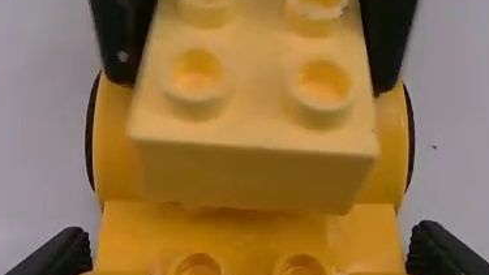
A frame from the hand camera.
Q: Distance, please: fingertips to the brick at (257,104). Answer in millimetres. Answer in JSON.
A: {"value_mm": 38}
